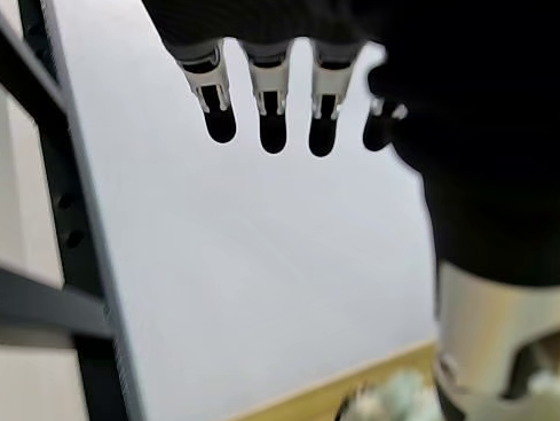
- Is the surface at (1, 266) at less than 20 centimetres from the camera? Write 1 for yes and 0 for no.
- 1
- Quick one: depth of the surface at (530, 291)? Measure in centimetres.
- ~4.7 centimetres.
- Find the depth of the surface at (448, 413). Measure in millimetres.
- ~91 millimetres.
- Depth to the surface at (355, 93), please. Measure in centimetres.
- ~29.6 centimetres.
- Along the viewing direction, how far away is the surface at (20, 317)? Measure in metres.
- ~0.130 metres.
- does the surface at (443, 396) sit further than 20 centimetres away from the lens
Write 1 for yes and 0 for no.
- 0
